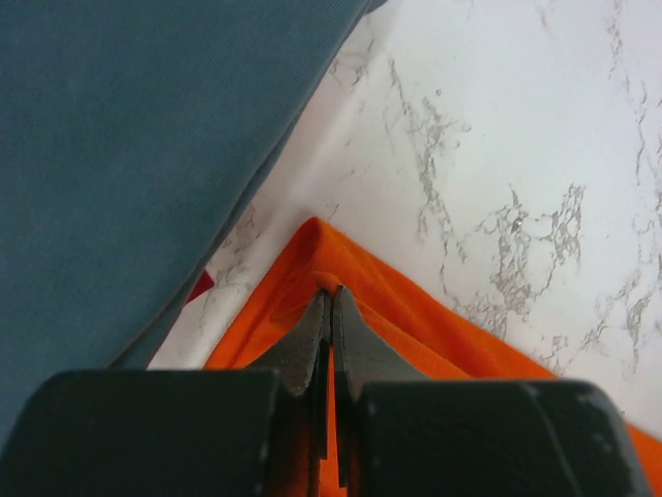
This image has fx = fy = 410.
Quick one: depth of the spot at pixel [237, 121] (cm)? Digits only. 9.4
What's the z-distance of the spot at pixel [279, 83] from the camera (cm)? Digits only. 9.7
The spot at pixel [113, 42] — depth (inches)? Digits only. 3.5
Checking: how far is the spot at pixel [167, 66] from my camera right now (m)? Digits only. 0.092
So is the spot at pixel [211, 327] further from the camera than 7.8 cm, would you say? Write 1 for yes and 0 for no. 1
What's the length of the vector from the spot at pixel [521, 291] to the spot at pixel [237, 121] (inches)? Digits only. 8.1
